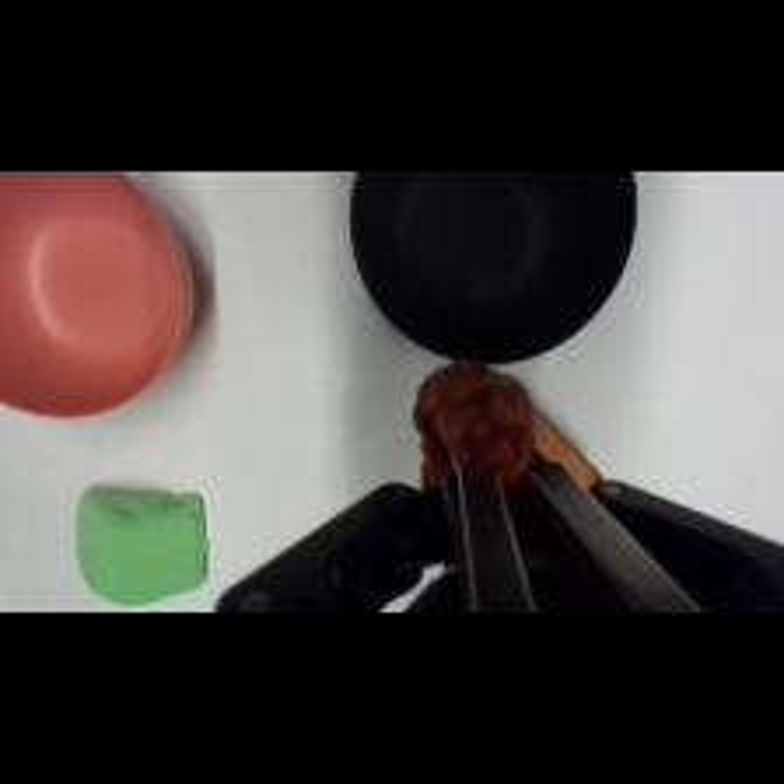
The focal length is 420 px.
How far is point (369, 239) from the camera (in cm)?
28.1
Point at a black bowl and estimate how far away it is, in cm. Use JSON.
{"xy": [495, 260], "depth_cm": 32.6}
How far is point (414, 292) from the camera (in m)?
0.318
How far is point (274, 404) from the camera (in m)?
0.347
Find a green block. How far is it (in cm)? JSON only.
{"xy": [141, 544], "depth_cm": 33.2}
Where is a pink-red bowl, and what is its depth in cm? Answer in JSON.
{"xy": [78, 288], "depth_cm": 32.3}
